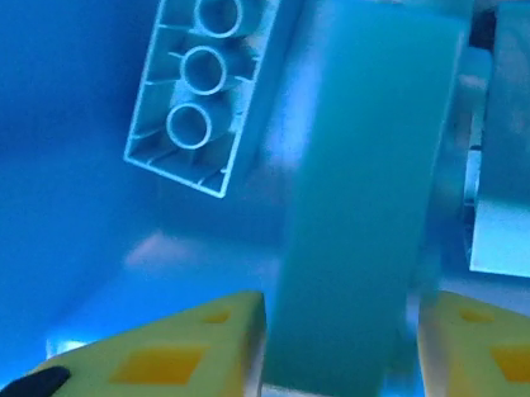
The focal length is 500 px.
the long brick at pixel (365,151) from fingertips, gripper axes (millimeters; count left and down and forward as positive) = (-4, -33, +3)
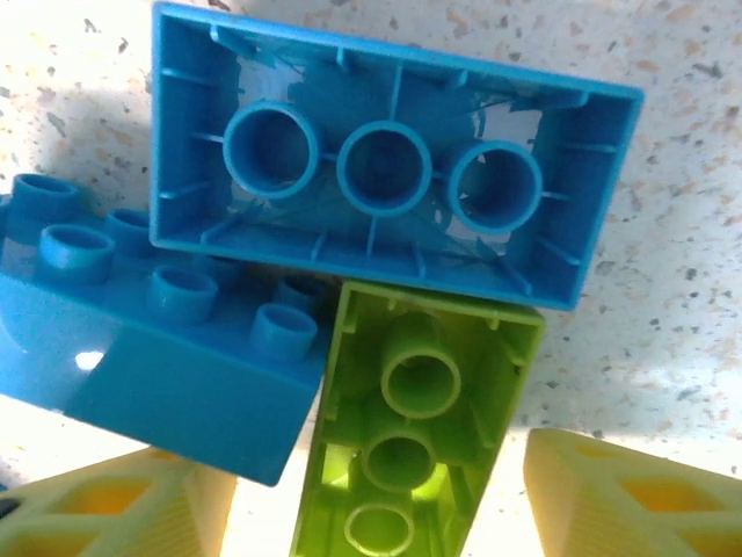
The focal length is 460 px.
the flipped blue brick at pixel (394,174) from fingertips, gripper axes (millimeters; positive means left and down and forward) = (-2, -54, +13)
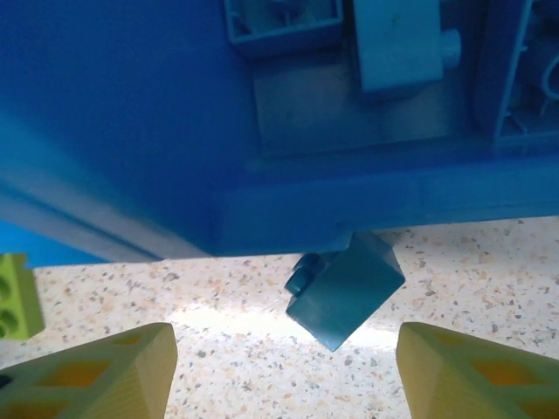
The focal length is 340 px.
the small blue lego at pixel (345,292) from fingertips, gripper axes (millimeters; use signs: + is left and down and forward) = (-17, -8, +10)
